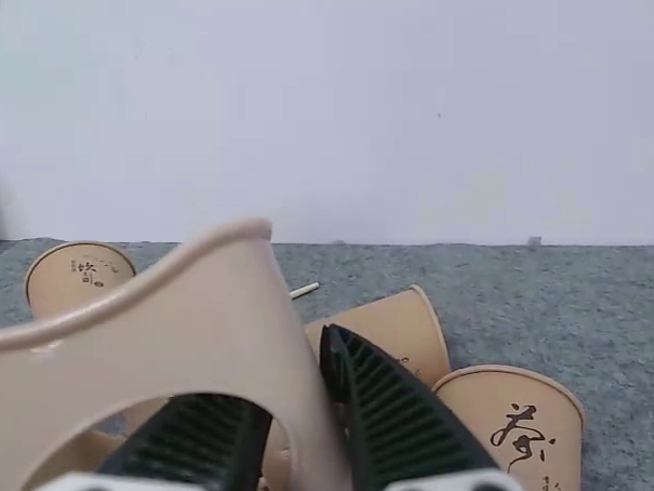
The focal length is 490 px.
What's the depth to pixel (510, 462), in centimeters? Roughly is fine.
20 cm
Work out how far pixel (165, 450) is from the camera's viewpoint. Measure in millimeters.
84 mm
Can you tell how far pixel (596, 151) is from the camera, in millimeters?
454 mm
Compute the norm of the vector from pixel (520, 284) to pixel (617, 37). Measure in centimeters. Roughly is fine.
23 cm
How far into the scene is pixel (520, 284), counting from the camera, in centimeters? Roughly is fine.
45 cm
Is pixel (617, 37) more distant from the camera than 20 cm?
Yes
